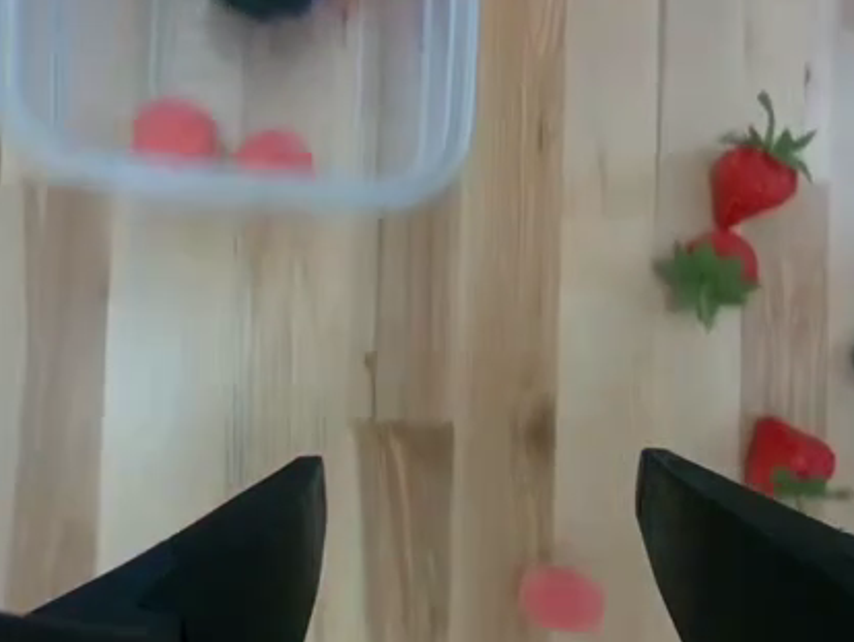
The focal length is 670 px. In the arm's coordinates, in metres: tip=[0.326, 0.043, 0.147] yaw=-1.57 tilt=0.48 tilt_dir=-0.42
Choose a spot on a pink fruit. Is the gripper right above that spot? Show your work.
Pink fruit: pixel (560, 593)
Going straight down, the gripper lands at: (363, 450)
Offset right in the image ≈ 0.075 m
Offset up in the image ≈ -0.055 m
Image right, in the arm's axes = (cos(yaw), sin(yaw)) = (cos(-1.57), sin(-1.57)) = (0.001, -1.000)
Image up, in the arm's axes = (-sin(yaw), cos(yaw)) = (1.000, 0.001)
Move = offset right * image right + offset up * image up = 0.075 * (0.001, -1.000) + (-0.055) * (1.000, 0.001) = (-0.055, -0.075) m
Goal = tip + move = (0.326, 0.043) + (-0.055, -0.075) = (0.271, -0.032) m
Length of the move = sqrt((-0.055)^2 + (-0.075)^2) = 0.093 m
Lined up (within 0.02 m)? 0.093 >= 0.02, so no
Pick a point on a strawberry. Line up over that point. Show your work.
Strawberry: pixel (762, 170)
Going straight down, the gripper lands at: (363, 450)
Offset right in the image ≈ 0.159 m
Offset up in the image ≈ 0.113 m
Image right, in the arm's axes = (cos(yaw), sin(yaw)) = (cos(-1.57), sin(-1.57)) = (0.001, -1.000)
Image up, in the arm's axes = (-sin(yaw), cos(yaw)) = (1.000, 0.001)
Move = offset right * image right + offset up * image up = 0.159 * (0.001, -1.000) + 0.113 * (1.000, 0.001) = (0.113, -0.159) m
Goal = tip + move = (0.326, 0.043) + (0.113, -0.159) = (0.439, -0.116) m
Length of the move = sqrt(0.113^2 + (-0.159)^2) = 0.195 m
Lined up already (within 0.02 m)? 0.195 >= 0.02, so no
